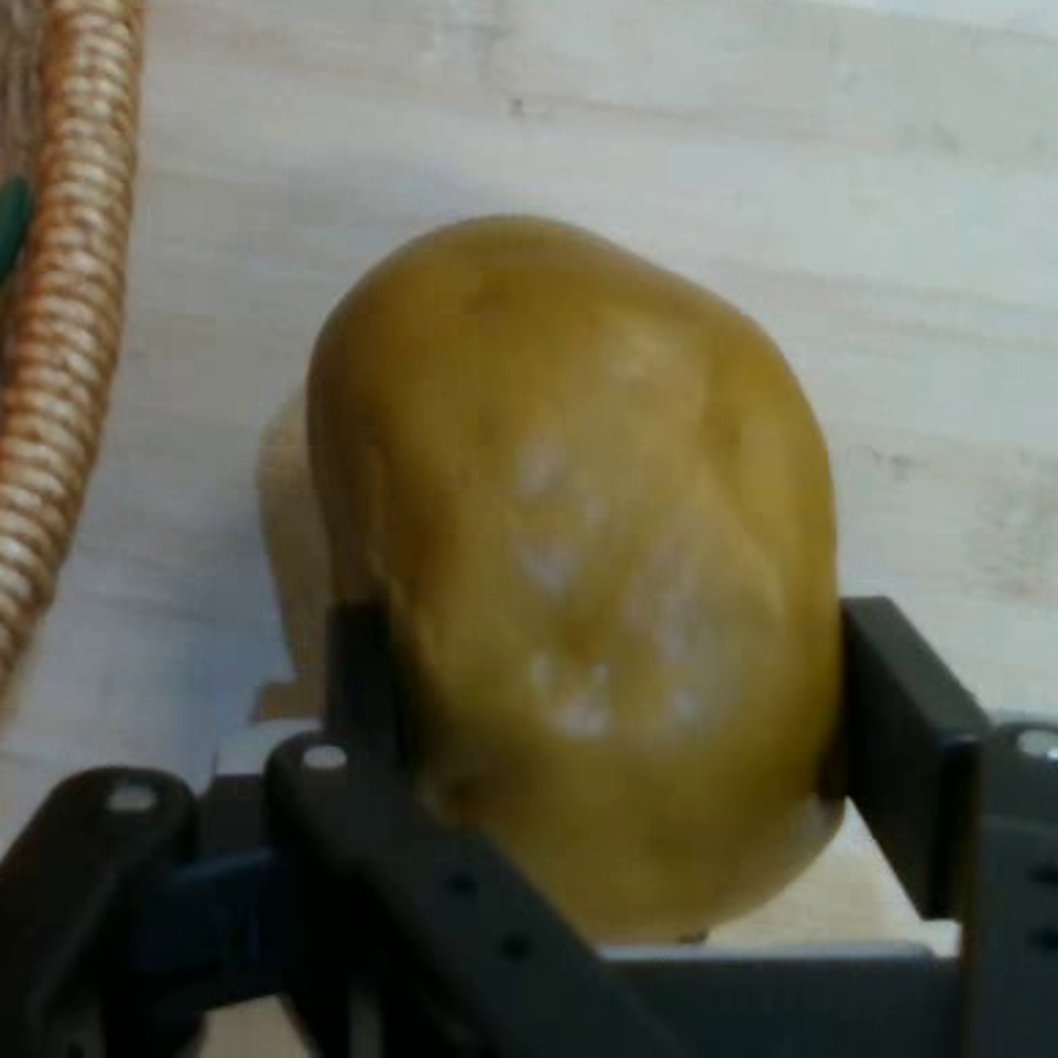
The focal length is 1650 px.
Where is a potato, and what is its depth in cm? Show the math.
Location: (578, 539)
Edge pixels: (385, 608), (834, 541)
Apparent span = sqrt((834 - 385)**2 + (608 - 541)**2) = 454 px
Real span ~ 4.7 cm
Distance from the camera = focal length * real span / apparent span = 1650 * 4.7 / 454 = 17.1 cm
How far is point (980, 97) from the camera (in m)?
0.277
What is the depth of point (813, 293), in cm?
26.6
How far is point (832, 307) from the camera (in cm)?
26.5
